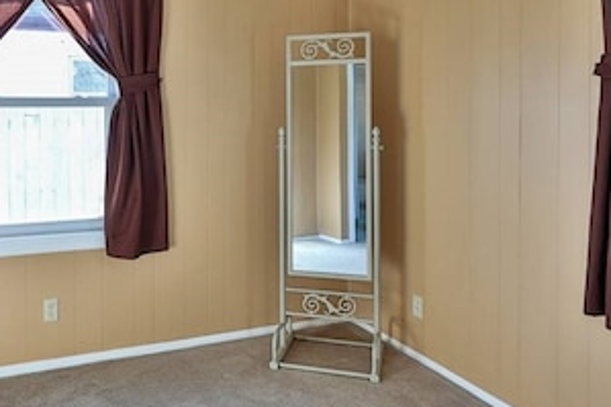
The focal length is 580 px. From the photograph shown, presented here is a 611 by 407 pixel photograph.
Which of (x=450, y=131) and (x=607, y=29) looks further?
(x=450, y=131)

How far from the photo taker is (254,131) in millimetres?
3417

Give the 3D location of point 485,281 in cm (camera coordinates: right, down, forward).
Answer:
(81, 34, 289)

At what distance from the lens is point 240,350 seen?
3.38 m

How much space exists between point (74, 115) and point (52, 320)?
1.07 meters

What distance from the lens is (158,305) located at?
328 cm

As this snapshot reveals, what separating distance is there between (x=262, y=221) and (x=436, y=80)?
1286 mm

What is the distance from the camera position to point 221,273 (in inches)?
136

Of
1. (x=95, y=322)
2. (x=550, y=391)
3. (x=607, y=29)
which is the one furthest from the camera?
(x=95, y=322)

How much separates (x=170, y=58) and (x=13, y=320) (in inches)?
62.4

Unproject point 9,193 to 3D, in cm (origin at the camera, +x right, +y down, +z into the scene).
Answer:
(-153, -5, 286)

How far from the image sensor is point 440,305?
3.19 metres

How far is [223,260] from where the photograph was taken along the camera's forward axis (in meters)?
3.44

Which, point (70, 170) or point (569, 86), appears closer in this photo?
point (569, 86)

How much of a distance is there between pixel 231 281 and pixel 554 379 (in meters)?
1.70

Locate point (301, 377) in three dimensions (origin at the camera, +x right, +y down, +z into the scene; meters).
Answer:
(-0.04, 0.85, 3.08)

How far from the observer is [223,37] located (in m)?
3.23

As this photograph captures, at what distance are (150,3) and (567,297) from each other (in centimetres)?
236

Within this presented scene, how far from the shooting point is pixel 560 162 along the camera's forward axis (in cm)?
245

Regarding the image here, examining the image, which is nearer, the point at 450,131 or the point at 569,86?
the point at 569,86

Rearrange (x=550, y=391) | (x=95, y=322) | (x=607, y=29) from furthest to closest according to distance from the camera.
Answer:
(x=95, y=322) → (x=550, y=391) → (x=607, y=29)

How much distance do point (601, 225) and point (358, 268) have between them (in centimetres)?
134

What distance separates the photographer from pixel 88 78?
296 centimetres
